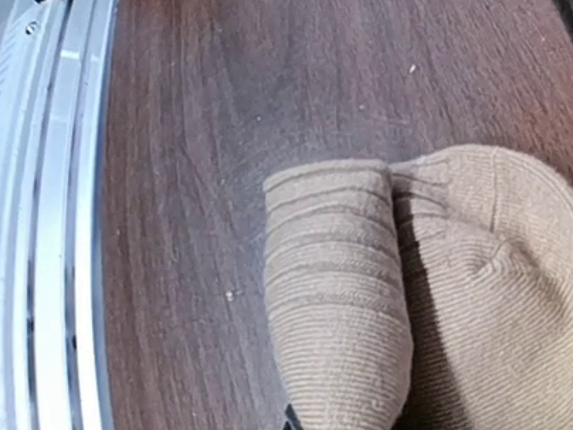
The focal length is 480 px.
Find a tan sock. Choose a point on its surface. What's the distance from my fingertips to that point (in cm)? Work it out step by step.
Where the fingertips would meet: at (348, 427), depth ≈ 9.2 cm
Tan sock: at (338, 315), depth ≈ 8.2 cm
Ahead = object depth - fingertip depth = 8.2 - 9.2 = -1.0 cm
Right of the fingertips ≈ -0.2 cm
Down from the fingertips ≈ -2.9 cm
Straight-line distance = √(ahead² + right² + down²) = √((-1.0)² + (-0.2)² + (-2.9)²) = 3.1 cm
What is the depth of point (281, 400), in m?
0.112
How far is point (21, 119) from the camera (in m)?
0.224
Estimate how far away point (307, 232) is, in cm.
9.5
